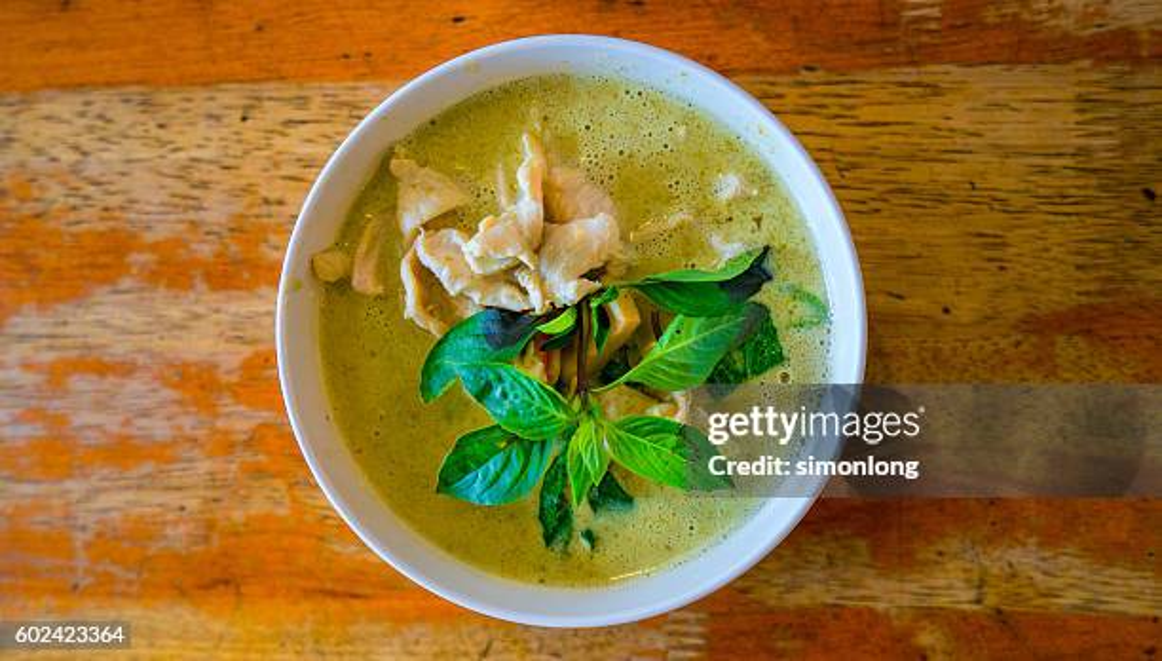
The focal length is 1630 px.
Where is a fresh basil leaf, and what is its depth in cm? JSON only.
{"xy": [688, 352], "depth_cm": 45.0}
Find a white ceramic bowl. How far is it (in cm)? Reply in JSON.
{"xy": [327, 228], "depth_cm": 48.3}
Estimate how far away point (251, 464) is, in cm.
52.2
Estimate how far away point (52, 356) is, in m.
0.534
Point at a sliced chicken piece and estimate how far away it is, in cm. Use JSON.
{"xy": [515, 219], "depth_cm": 47.1}
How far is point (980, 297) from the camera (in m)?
0.505
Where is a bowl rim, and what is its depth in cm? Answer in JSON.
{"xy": [287, 331], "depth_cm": 47.2}
